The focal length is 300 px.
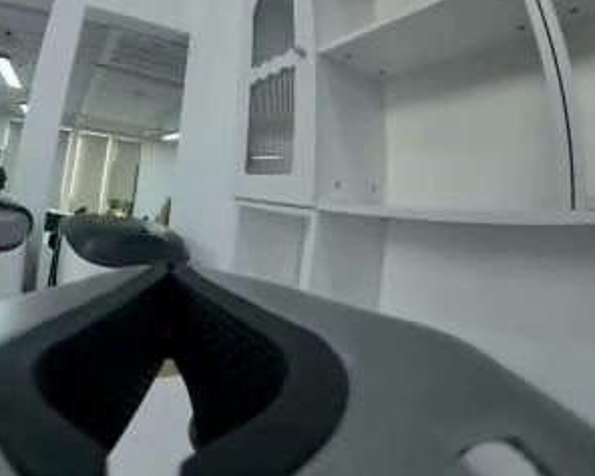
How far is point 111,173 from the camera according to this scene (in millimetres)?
4586

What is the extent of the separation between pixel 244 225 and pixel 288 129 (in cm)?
30.1

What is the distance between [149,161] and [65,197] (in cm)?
166.5

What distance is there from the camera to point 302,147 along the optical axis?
613mm

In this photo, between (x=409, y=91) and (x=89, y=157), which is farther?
(x=89, y=157)

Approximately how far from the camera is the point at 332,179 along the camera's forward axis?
25.00 inches

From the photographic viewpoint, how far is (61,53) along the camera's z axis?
3.676 feet

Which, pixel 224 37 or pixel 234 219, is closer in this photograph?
pixel 234 219

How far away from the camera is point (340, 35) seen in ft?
2.023

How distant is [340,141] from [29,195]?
160.3 centimetres

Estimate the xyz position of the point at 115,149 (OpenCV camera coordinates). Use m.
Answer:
(-3.138, -1.415, 4.540)

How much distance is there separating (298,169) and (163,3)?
180.8cm

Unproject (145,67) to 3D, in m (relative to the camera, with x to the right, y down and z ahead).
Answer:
(-1.388, -1.599, 2.329)

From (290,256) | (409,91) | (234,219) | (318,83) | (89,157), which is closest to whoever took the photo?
(318,83)

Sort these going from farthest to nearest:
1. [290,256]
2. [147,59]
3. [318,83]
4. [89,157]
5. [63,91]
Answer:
[89,157], [147,59], [63,91], [290,256], [318,83]

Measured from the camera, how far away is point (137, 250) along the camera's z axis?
1016 mm

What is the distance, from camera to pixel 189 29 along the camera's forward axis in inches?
64.10

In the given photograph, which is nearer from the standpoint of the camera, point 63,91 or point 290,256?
point 290,256

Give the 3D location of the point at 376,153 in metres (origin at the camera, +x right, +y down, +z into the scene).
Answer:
(0.192, -0.186, 0.734)

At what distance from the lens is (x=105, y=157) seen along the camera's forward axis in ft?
14.589

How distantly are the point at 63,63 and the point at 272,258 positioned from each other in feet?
5.159

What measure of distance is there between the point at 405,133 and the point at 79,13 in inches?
73.38

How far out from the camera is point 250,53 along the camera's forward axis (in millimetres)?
731
